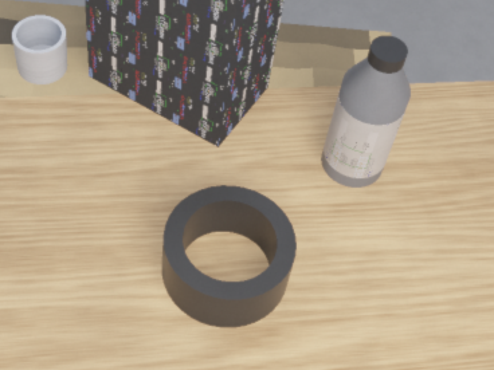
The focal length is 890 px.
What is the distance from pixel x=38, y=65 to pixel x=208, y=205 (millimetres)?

230 mm

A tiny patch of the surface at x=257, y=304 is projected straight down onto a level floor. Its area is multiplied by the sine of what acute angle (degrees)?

0°

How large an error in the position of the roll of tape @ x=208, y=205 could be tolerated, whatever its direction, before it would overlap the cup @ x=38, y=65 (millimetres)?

207 mm

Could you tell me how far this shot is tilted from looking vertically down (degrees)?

36°

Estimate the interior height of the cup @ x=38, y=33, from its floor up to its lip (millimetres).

36 mm

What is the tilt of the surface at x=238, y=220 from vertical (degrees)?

0°

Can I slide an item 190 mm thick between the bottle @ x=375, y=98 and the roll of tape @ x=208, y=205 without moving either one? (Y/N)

N

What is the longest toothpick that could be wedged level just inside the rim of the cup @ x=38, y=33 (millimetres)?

43 mm

